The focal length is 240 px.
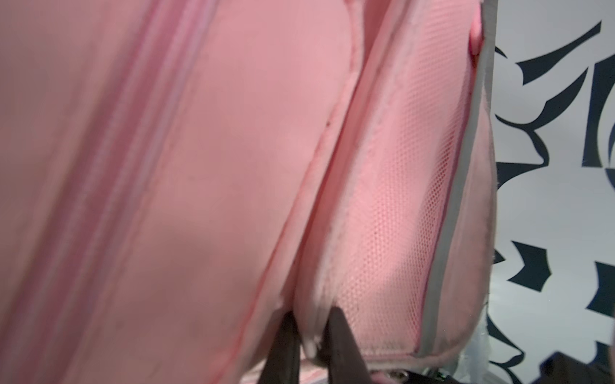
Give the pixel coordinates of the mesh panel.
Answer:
[399,202]

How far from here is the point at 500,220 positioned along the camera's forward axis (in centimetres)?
55.1

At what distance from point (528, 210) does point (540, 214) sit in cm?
2.1

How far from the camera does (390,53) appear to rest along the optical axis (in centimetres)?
7.1

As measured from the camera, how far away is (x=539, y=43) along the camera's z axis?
435 millimetres

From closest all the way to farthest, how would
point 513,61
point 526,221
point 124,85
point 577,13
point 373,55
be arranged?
point 124,85 → point 373,55 → point 577,13 → point 513,61 → point 526,221

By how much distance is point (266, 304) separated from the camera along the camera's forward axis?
0.091 metres

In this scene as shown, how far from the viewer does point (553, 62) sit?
0.429 meters

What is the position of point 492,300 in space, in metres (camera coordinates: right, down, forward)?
(0.458, 0.252, 0.607)

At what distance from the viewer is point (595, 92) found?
40.2 cm

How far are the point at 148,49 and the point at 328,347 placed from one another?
88mm

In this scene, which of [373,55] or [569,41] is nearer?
[373,55]

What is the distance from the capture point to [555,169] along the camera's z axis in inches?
18.20

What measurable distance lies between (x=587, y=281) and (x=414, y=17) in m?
0.678

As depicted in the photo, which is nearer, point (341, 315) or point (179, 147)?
point (179, 147)

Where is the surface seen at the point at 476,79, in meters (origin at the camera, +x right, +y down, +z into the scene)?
(0.104, -0.064, 0.147)

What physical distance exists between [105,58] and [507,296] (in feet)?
2.564

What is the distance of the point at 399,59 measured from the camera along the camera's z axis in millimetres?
72
